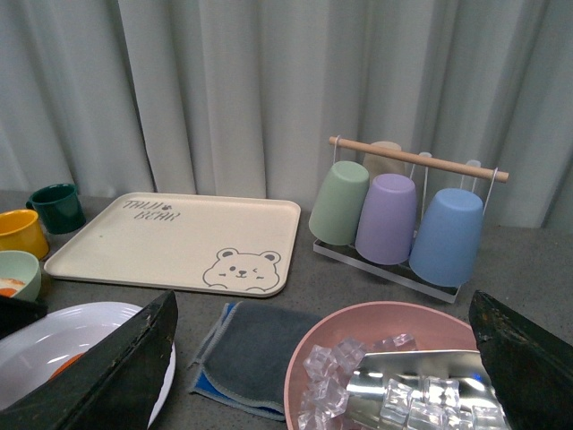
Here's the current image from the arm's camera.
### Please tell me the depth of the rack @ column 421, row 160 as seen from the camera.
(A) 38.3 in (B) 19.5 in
B

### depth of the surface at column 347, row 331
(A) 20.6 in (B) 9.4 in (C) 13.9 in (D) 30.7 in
C

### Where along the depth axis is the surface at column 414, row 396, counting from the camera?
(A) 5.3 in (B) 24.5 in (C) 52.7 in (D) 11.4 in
D

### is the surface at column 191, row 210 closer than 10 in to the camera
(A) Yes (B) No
B

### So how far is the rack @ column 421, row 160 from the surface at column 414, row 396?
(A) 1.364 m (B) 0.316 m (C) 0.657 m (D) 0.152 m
B

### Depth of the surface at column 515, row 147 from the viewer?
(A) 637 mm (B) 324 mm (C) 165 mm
A

